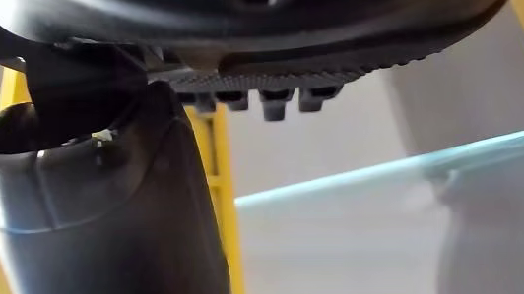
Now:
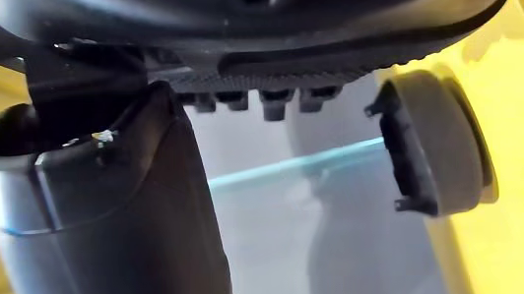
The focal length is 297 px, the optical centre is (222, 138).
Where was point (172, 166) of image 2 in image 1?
on the gripper
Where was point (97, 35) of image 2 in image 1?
on the gripper
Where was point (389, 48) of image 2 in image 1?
on the gripper
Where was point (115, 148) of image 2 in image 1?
on the gripper
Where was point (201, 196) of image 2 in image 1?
on the gripper
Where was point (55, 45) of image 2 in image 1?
on the gripper
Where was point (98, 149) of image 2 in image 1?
on the gripper
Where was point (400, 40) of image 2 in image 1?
on the gripper
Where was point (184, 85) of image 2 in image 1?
on the gripper
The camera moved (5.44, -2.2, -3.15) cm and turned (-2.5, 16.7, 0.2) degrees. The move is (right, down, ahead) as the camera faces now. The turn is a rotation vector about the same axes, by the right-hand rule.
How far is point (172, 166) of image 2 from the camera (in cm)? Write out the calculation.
Same point in image 1: it moves with the camera, so can't triangulate
Depth by eye: about 7.6 cm
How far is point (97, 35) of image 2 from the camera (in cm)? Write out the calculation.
Same point in image 1: it moves with the camera, so can't triangulate
Depth by eye: about 6.4 cm
